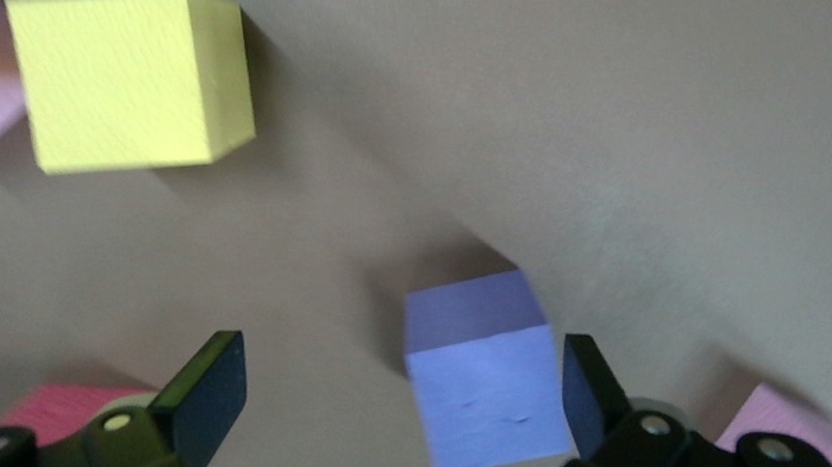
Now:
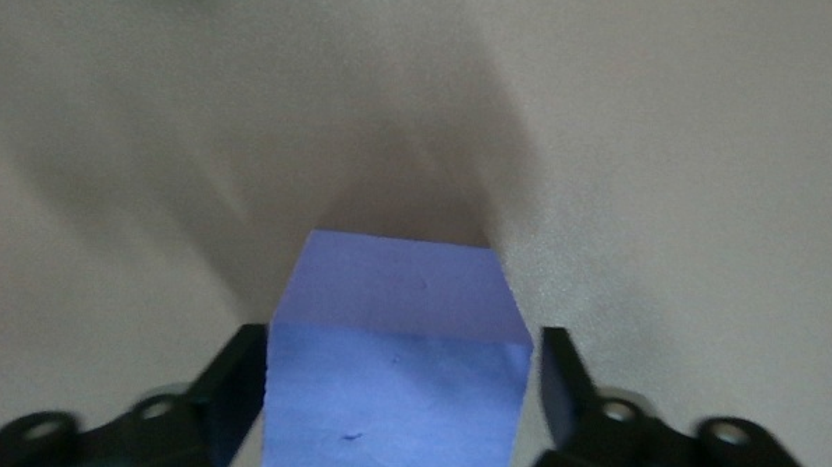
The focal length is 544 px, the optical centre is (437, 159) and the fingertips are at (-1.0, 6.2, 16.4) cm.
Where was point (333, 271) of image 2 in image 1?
[428, 317]
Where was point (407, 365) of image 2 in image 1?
[485, 355]
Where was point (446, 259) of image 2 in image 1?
[492, 285]
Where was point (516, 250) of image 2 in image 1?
[535, 265]
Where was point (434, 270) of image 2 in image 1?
[485, 295]
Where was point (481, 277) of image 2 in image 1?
[515, 290]
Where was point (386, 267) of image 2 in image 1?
[457, 303]
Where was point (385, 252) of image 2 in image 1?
[454, 293]
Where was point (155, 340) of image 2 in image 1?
[339, 394]
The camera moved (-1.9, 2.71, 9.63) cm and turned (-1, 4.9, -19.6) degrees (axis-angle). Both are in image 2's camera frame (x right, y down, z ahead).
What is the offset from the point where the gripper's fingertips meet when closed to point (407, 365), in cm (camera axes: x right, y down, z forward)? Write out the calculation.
Match in image 1: (485, 355)
Lens distortion: small
Without the rotation = (485, 355) rotated by (1, -4.9, 19.6) degrees = (373, 342)
Shift in x = 373 − 407 = -34 px
Pixels from centre = 373 − 437 = -64 px
Depth = (focal length × move right − pixels from centre × move ahead) / shift = (544 × (-1.9) − (-64) × 9.63) / (-34) = (-1033.6 − (-616.32)) / (-34) = -417.28 / (-34) = 12.3 cm
Right of the camera = (x − centre x) × depth / focal length = (407 − 437) × 12.3 / 544 = -0.7 cm
Down from the camera = (y − centre y) × depth / focal length = (365 − 159) × 12.3 / 544 = 4.7 cm
From the fingertips = (right, down, depth) − fingertips = (-0.7, 4.7, 12.3) − (-1.0, 6.2, 16.4) = (0.3, -1.5, -4.1) cm
Between the fingers? no
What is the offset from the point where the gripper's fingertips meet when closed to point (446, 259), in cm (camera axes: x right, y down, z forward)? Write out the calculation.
Match in image 1: (492, 285)
Lens distortion: small
Without the rotation = (492, 285) rotated by (1, -4.9, 19.6) degrees = (403, 278)
Shift in x = 403 − 446 = -43 px
Pixels from centre = 403 − 437 = -34 px
Depth = (focal length × move right − pixels from centre × move ahead) / shift = (544 × (-1.9) − (-34) × 9.63) / (-43) = (-1033.6 − (-327.42)) / (-43) = -706.18 / (-43) = 16.4 cm
Right of the camera = (x − centre x) × depth / focal length = (446 − 437) × 16.4 / 544 = 0.3 cm
Down from the camera = (y − centre y) × depth / focal length = (259 − 159) × 16.4 / 544 = 3.0 cm
From the fingertips = (right, down, depth) − fingertips = (0.3, 3.0, 16.4) − (-1.0, 6.2, 16.4) = (1.3, -3.2, 0.0) cm
Between the fingers? no
